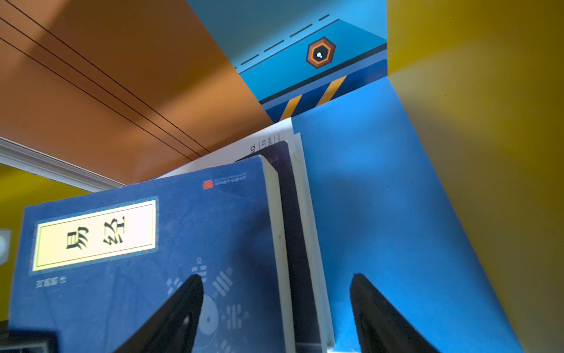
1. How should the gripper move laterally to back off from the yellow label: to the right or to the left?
right
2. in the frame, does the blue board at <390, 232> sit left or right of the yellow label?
right
